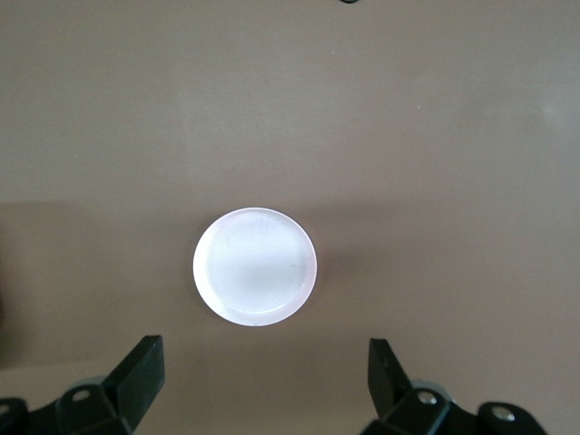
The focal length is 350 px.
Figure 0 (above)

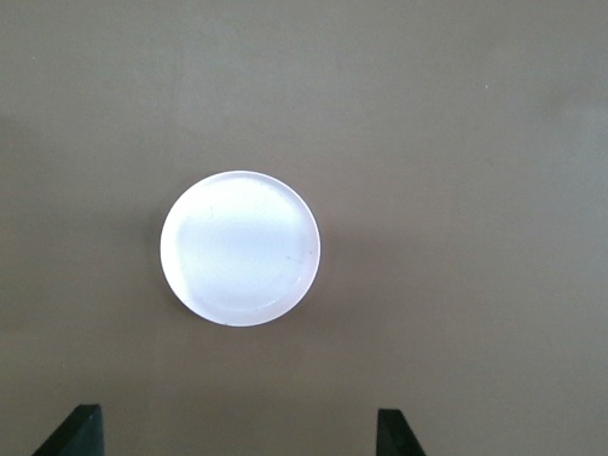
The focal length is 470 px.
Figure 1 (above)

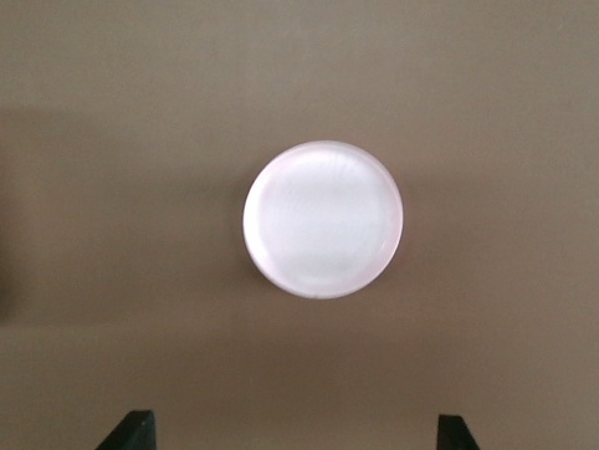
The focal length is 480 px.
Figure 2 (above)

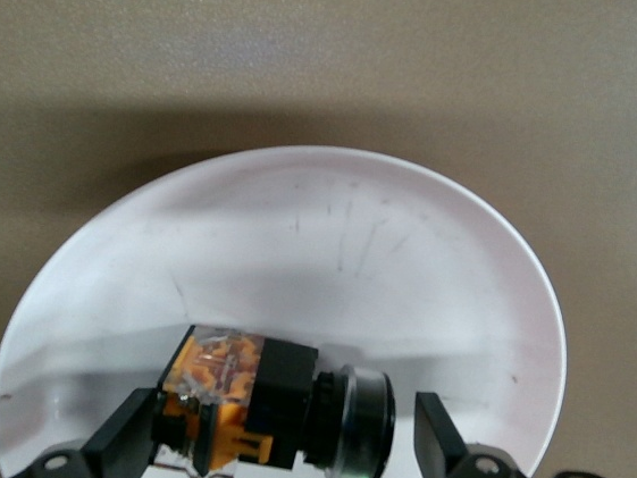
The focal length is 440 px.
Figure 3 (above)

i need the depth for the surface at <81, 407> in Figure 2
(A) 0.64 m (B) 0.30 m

(A) 0.64 m

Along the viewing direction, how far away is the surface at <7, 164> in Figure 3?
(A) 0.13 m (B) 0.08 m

(A) 0.13 m

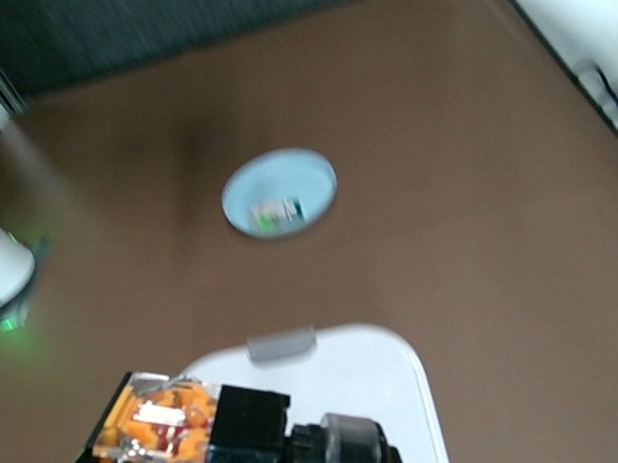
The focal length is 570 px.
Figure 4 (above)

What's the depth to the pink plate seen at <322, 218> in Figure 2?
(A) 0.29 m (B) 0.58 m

(B) 0.58 m

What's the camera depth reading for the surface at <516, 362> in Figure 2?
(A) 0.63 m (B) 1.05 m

(A) 0.63 m

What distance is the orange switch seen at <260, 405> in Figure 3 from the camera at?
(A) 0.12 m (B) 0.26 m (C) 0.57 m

(A) 0.12 m

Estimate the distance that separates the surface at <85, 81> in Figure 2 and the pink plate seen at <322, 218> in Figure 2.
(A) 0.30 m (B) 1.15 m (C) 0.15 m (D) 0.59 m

(A) 0.30 m

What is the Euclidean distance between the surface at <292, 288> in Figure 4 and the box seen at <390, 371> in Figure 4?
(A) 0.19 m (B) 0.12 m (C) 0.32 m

(C) 0.32 m

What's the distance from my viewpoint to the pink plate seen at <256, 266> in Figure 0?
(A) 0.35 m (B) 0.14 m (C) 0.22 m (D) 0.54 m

(D) 0.54 m

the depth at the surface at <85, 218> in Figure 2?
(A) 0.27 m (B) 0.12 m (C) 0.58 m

(C) 0.58 m

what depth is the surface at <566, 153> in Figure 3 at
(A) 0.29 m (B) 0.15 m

(B) 0.15 m

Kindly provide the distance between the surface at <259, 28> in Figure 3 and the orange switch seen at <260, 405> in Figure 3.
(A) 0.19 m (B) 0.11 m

(B) 0.11 m

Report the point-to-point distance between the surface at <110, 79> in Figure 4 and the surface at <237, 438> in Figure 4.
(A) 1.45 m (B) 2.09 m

(A) 1.45 m

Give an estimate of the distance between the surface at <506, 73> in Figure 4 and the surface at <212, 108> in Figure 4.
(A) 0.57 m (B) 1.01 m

(A) 0.57 m

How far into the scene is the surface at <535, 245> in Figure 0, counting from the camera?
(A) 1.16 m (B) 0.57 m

(B) 0.57 m

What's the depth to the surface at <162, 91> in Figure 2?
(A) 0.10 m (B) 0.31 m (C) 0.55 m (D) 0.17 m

(C) 0.55 m

